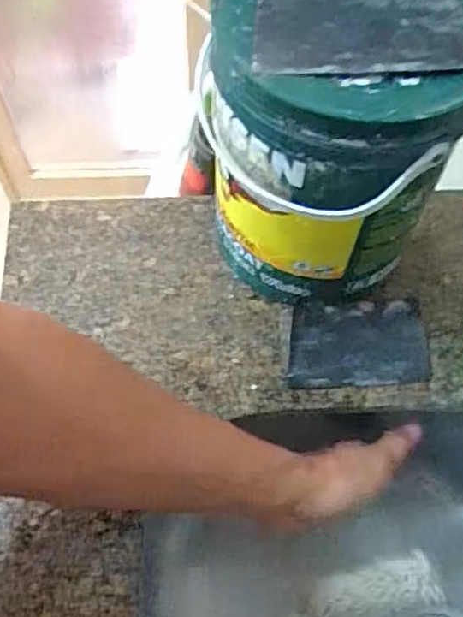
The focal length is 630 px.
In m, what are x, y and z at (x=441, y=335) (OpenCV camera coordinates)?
(0.170, 0.022, 0.508)

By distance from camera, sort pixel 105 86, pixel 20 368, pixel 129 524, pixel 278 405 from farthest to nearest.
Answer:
pixel 105 86, pixel 278 405, pixel 129 524, pixel 20 368

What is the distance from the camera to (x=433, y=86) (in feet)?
1.133

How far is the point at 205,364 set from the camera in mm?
491

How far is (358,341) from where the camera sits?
497 millimetres

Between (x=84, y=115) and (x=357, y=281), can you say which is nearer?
(x=357, y=281)

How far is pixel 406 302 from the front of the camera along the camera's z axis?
50.7 centimetres

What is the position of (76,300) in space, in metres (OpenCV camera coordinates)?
(-0.125, -0.006, 0.514)

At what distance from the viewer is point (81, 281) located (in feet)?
1.714

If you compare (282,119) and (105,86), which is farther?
(105,86)

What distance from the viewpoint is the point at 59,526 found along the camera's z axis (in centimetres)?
43.3

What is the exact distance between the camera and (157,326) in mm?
506

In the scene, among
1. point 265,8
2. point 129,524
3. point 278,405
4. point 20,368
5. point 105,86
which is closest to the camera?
point 20,368

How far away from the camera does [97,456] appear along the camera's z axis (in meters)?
0.363

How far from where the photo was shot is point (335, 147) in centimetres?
35.0

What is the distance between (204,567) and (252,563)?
48mm

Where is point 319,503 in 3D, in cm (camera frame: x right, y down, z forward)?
(6.3, 13.9, 44.7)

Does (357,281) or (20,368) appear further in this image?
(357,281)

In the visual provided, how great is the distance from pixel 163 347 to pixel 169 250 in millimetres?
88

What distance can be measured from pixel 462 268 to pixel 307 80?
0.265 m

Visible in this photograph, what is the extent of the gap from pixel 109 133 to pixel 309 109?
5.205 ft

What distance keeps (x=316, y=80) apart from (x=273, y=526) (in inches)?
17.18

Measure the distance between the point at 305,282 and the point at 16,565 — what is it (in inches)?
11.18
